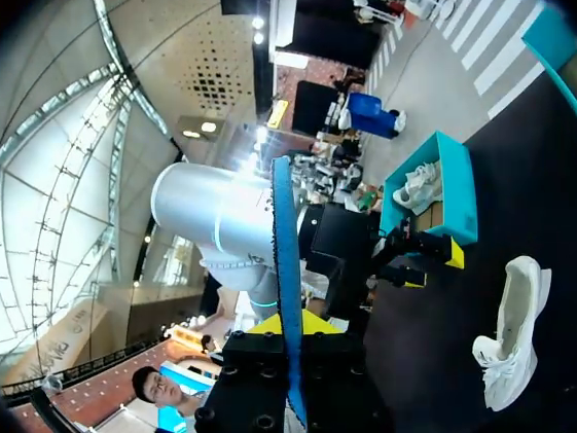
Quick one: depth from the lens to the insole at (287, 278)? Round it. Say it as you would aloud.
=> Nine centimetres
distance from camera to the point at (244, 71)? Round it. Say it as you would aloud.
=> Five hundred seventy-one centimetres
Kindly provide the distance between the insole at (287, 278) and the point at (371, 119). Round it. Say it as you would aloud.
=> Three hundred twenty-four centimetres
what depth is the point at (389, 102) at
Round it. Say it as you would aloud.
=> Three hundred thirty-eight centimetres
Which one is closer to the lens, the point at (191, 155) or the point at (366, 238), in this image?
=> The point at (366, 238)
